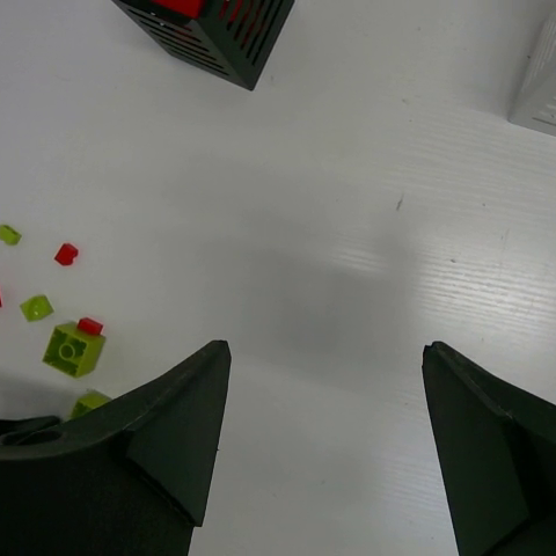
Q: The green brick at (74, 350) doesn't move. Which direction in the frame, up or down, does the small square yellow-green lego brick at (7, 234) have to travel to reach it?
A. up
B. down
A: B
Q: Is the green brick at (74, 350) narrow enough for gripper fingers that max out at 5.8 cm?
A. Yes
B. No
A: A
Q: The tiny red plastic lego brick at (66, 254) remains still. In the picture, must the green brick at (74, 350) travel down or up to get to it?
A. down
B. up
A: B
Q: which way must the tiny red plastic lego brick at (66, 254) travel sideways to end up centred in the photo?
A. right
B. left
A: A
